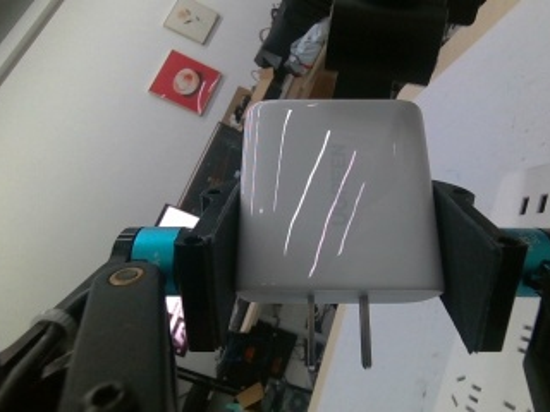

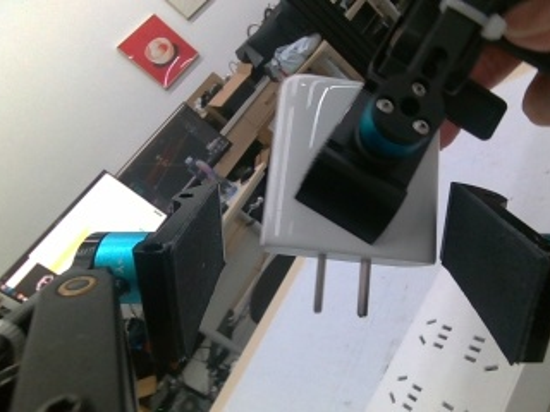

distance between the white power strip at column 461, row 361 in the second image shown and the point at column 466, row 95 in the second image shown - 0.16 m
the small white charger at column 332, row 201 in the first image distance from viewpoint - 0.08 m
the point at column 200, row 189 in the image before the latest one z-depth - 1.94 m
